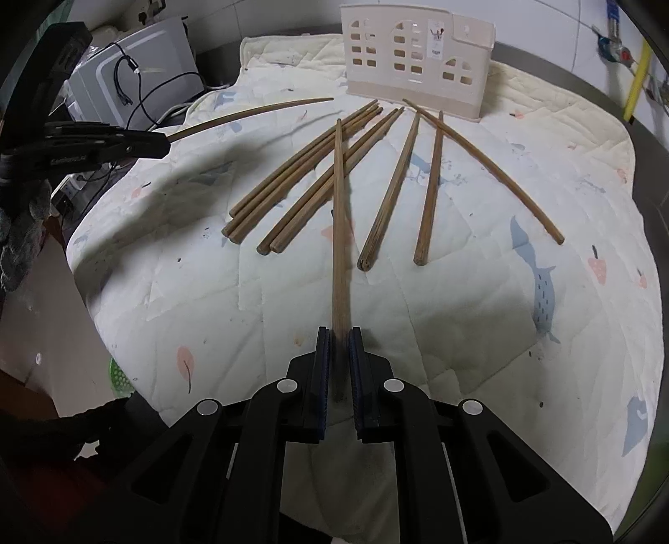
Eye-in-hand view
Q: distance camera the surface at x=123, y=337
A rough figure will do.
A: 0.13 meters
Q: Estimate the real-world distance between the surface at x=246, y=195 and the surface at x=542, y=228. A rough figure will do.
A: 0.24 meters
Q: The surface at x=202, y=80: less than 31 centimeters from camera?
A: no
